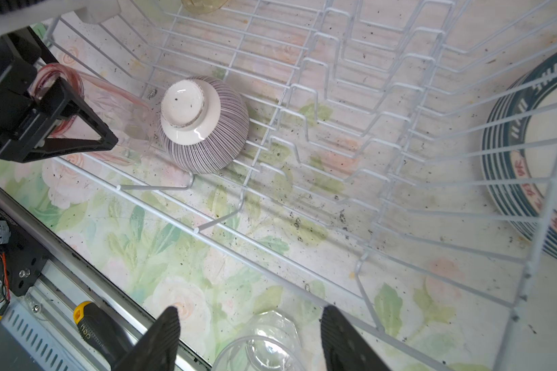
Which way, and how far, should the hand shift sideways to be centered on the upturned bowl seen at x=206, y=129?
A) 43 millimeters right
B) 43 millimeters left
B)
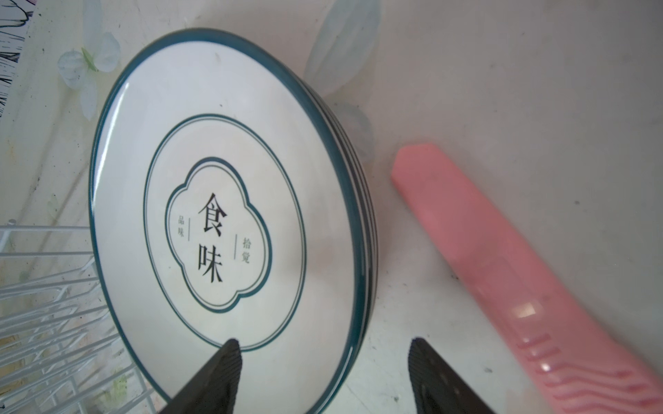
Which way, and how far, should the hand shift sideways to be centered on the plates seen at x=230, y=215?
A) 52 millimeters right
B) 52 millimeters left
B)
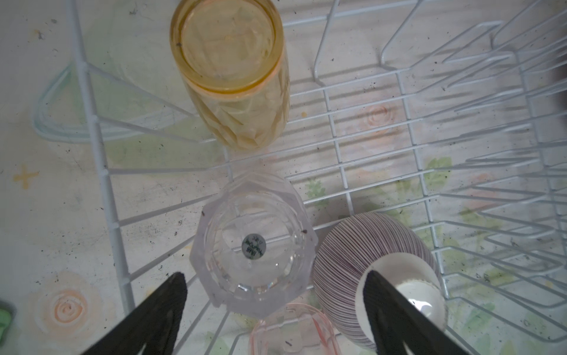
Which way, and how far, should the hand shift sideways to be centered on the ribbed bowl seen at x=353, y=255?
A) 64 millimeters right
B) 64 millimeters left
A)
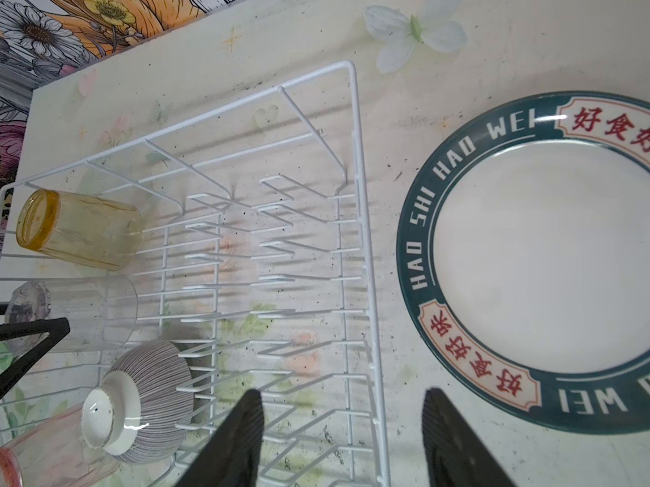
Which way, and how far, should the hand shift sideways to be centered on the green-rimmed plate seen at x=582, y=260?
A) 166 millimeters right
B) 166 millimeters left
A)
